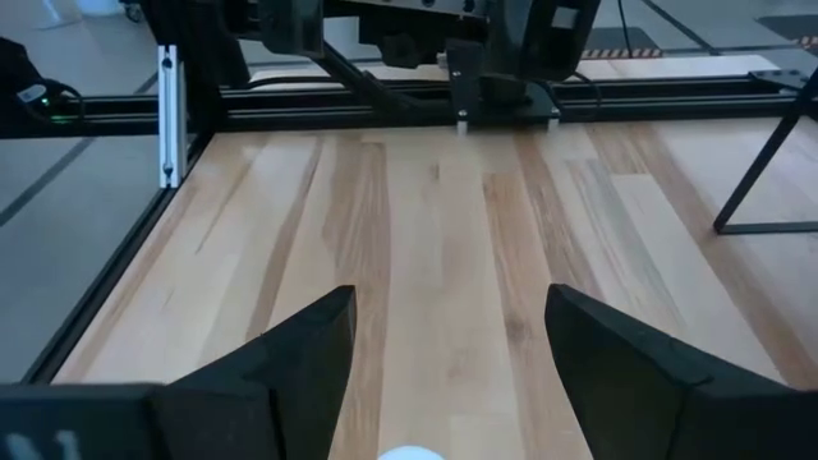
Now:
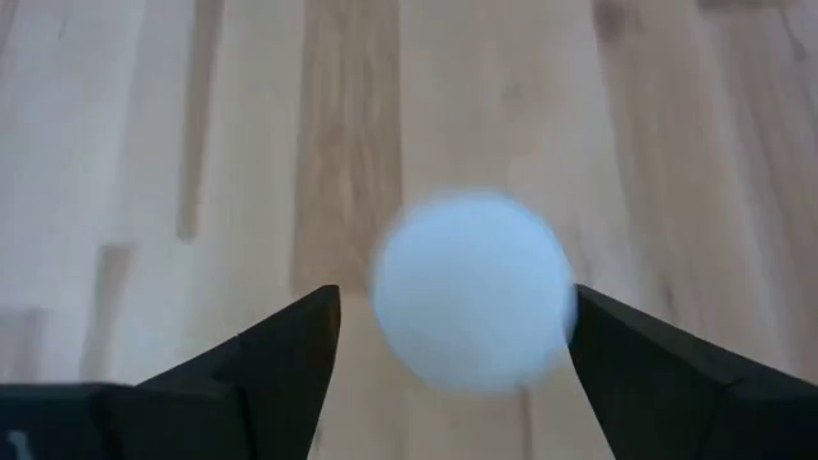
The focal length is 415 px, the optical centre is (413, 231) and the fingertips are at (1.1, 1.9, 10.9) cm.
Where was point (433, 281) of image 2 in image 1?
out of view
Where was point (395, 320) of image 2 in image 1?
out of view
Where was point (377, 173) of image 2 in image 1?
[364, 418]
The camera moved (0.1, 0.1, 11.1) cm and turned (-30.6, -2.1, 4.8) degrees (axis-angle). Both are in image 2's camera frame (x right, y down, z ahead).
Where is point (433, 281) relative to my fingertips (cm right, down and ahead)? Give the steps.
Match in image 1: out of view, so can't triangulate
Depth: about 9.4 cm
Right of the camera = (x - centre x) * depth / focal length = (433 - 413) * 9.4 / 415 = 0.5 cm
Down from the camera = (y - centre y) * depth / focal length = (281 - 231) * 9.4 / 415 = 1.1 cm
From the fingertips = (right, down, depth) - fingertips = (0.5, 1.1, 9.4) - (1.1, 1.9, 10.9) = (-0.6, -0.8, -1.5) cm
Between the fingers? maybe
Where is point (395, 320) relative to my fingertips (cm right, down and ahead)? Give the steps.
Match in image 1: out of view, so can't triangulate
Depth: about 9.3 cm
Right of the camera = (x - centre x) * depth / focal length = (395 - 413) * 9.3 / 415 = -0.4 cm
Down from the camera = (y - centre y) * depth / focal length = (320 - 231) * 9.3 / 415 = 2.0 cm
From the fingertips = (right, down, depth) - fingertips = (-0.4, 2.0, 9.3) - (1.1, 1.9, 10.9) = (-1.5, 0.1, -1.6) cm
Between the fingers? yes
